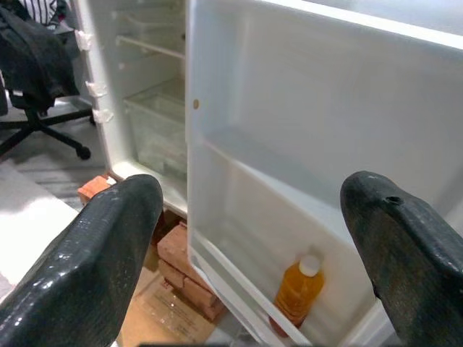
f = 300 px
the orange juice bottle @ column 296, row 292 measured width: 5.8 cm
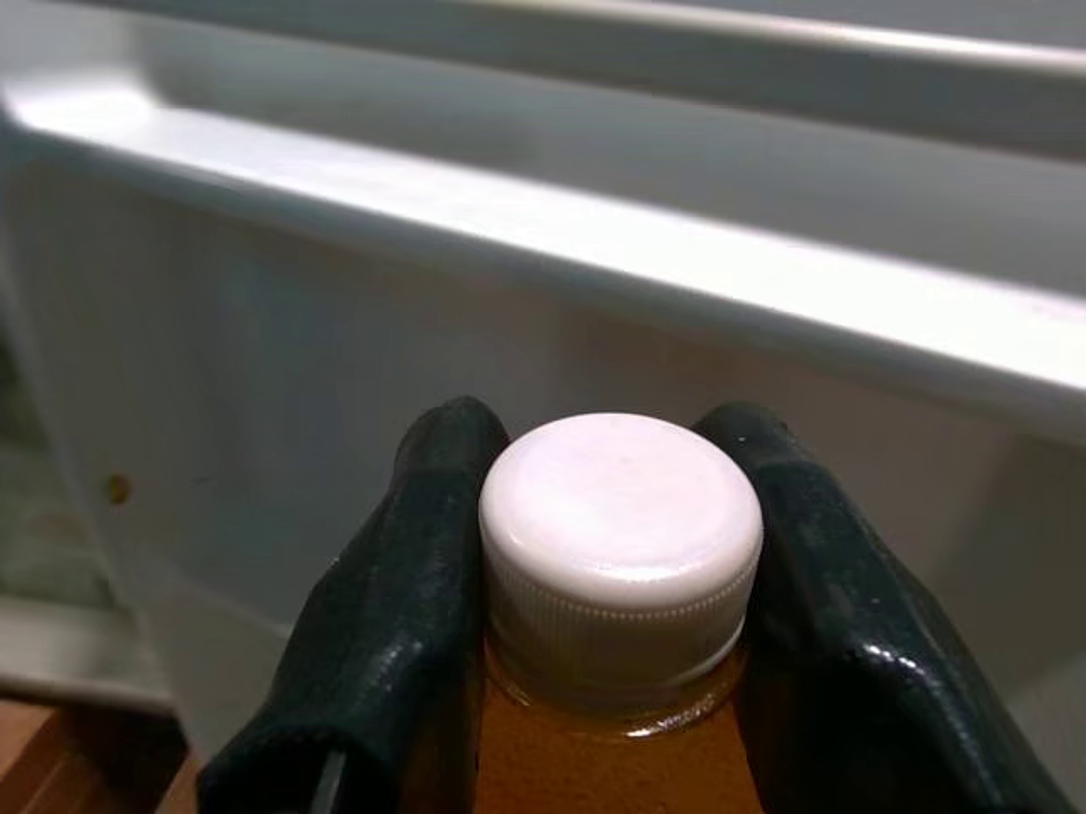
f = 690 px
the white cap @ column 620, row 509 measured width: 2.5 cm
